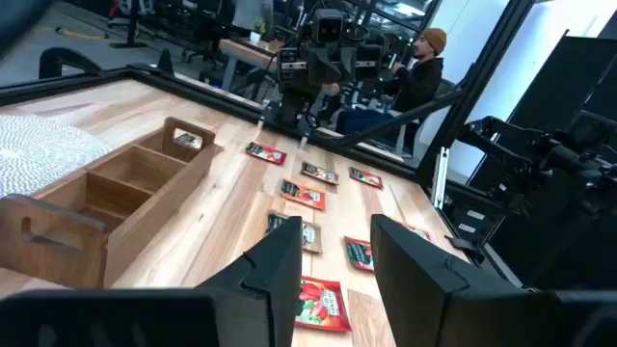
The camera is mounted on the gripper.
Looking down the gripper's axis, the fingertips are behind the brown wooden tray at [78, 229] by 9.1 cm.
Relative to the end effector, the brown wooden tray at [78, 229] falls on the left.
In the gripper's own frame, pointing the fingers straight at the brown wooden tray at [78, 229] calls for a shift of 17.1 cm left and 5.2 cm down.
